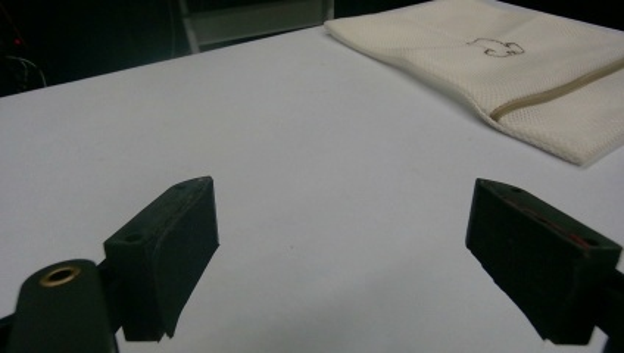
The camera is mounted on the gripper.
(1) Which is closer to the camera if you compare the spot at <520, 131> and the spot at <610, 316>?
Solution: the spot at <610, 316>
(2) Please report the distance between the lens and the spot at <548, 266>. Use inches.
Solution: roughly 2.7 in
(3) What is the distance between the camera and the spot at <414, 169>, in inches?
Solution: roughly 9.9 in
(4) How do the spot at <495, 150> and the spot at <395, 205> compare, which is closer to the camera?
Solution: the spot at <395, 205>
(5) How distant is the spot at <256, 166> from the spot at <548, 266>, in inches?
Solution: roughly 8.3 in
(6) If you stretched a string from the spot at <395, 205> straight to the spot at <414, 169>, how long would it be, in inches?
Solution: roughly 1.7 in
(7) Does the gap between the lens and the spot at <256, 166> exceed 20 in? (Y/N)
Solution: N
